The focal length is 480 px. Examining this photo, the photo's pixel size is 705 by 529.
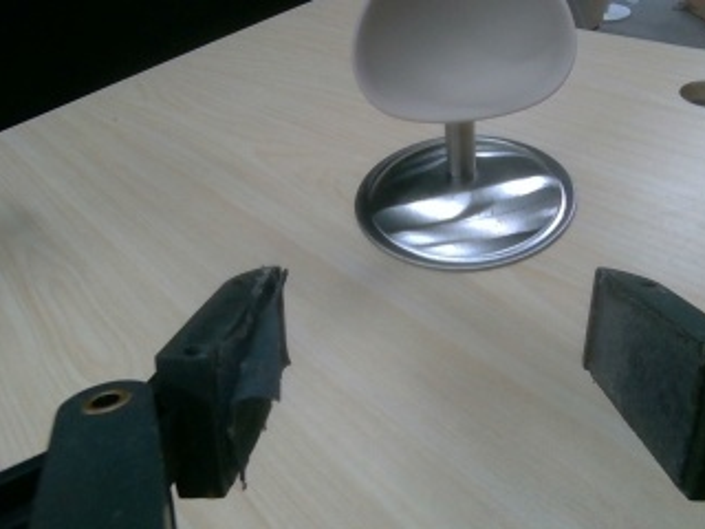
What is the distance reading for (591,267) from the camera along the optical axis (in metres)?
0.262

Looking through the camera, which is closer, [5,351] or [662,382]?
[662,382]

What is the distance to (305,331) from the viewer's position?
0.269m

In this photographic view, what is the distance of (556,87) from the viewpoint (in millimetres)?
176

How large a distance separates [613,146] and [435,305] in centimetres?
19.5

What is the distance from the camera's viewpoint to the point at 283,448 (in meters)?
0.224

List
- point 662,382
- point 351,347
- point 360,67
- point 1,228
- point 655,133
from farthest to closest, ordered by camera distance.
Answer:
1. point 1,228
2. point 655,133
3. point 351,347
4. point 360,67
5. point 662,382

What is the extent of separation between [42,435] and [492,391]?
0.227 meters

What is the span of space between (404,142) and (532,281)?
0.174m

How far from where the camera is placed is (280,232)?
1.093 ft

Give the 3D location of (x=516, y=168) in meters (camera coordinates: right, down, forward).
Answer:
(0.113, -0.066, 0.321)

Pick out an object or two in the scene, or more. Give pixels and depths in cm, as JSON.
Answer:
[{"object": "bowl", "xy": [461, 54], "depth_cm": 18.9}]

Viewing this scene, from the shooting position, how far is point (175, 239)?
34.9cm

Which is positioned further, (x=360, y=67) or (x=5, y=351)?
(x=5, y=351)

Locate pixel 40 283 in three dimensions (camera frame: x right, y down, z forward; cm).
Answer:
(-21.1, 1.3, 34.1)

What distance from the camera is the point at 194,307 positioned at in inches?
11.73

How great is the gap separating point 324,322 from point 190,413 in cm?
20.3

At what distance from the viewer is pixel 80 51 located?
76.3 cm
